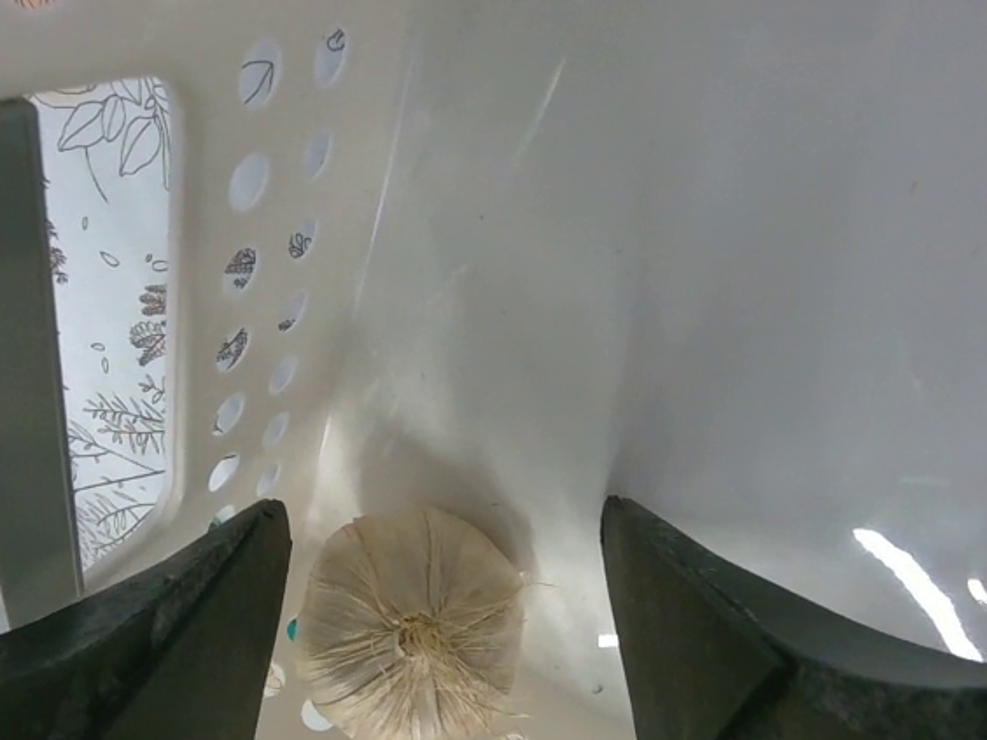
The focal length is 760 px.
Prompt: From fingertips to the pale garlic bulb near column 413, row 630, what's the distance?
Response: Around 0.9 inches to the pale garlic bulb near column 413, row 630.

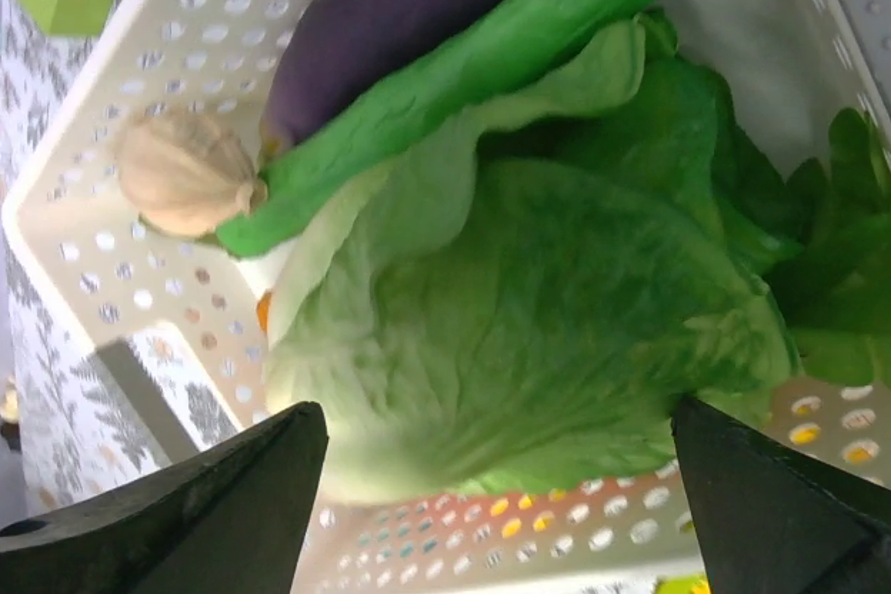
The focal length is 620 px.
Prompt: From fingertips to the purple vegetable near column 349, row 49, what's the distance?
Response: Around 4.8 inches to the purple vegetable near column 349, row 49.

